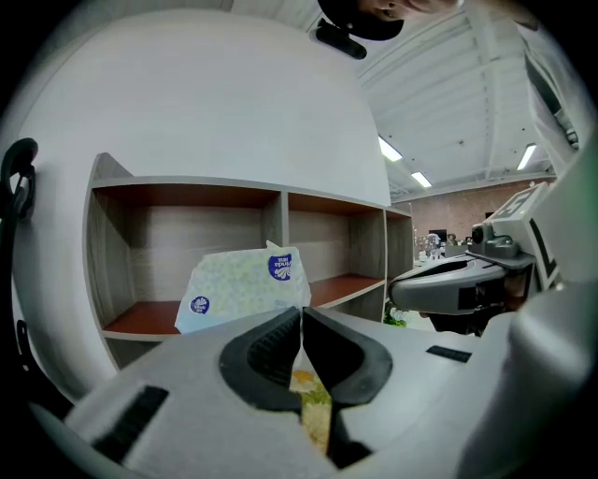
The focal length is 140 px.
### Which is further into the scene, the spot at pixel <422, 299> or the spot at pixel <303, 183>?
spot at pixel <303, 183>

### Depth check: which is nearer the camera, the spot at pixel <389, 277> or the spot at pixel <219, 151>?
spot at pixel <219, 151>

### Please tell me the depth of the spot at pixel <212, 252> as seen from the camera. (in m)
0.272

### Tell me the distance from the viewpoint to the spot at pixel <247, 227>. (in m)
0.312

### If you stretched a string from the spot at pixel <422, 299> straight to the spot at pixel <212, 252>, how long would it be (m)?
0.344

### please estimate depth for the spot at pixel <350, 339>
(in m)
0.061

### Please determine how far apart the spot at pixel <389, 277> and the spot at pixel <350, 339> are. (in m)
0.647

